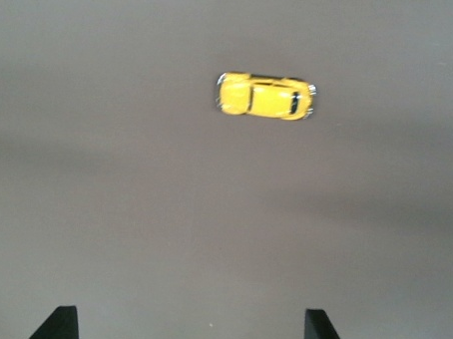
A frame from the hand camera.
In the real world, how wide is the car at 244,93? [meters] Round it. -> 0.05
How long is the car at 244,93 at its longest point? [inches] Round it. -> 4
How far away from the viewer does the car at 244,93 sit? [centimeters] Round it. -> 43
